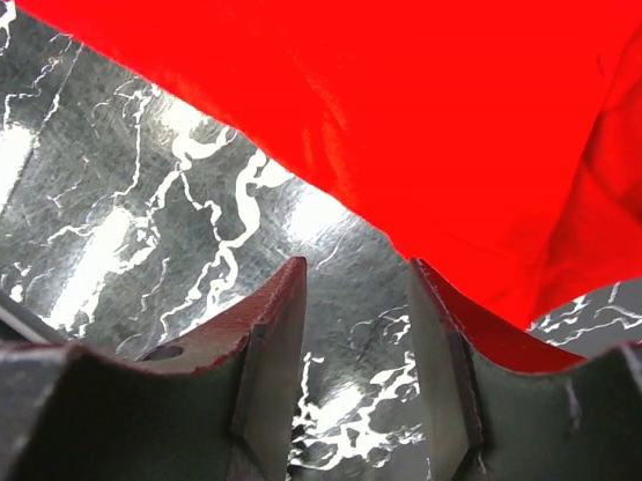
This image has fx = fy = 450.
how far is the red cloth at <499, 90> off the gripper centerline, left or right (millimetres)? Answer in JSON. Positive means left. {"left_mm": -62}
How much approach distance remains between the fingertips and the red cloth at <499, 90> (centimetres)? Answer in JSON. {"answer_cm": 8.4}
